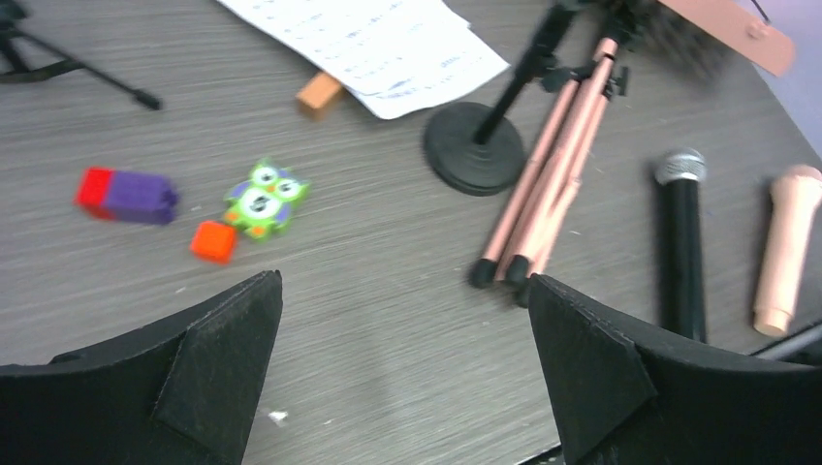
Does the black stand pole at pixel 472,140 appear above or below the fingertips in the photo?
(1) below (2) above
2
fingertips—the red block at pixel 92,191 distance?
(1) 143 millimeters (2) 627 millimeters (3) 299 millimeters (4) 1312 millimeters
3
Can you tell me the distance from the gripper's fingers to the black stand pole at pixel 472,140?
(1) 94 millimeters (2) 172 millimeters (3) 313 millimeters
3
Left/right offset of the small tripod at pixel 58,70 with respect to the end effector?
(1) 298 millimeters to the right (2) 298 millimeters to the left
2
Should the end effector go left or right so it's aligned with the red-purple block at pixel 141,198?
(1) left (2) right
1
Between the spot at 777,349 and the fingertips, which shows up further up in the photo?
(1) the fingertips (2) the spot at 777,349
1
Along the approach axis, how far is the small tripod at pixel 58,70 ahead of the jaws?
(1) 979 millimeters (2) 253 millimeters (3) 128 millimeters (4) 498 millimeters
2
